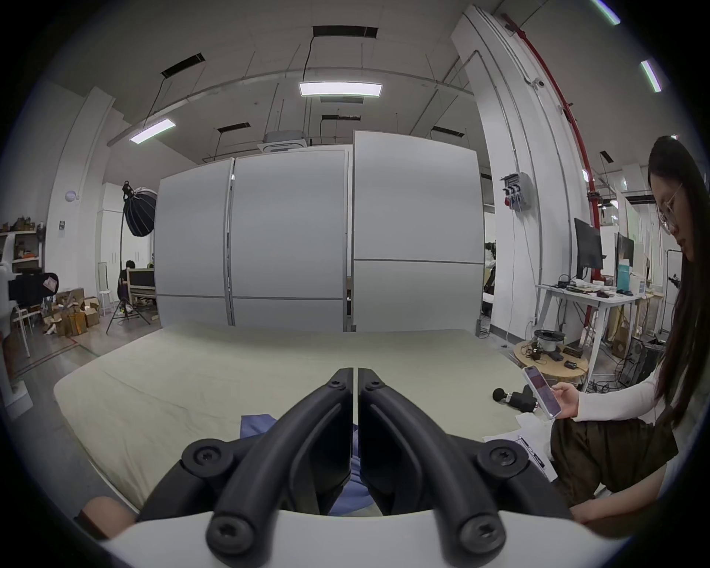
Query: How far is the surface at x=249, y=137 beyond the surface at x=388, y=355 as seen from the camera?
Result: It's 4.75 m farther away.
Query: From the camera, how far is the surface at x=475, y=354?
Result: Its depth is about 0.90 m.
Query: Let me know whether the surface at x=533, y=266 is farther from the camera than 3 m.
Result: No.
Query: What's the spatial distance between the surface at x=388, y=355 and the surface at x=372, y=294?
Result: Straight line: 0.74 m.
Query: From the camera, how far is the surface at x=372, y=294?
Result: Estimated at 1.62 m.
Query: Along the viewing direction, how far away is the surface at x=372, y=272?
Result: Depth: 1.60 m.
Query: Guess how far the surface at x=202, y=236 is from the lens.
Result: The camera is 1.49 m from the surface at x=202, y=236.
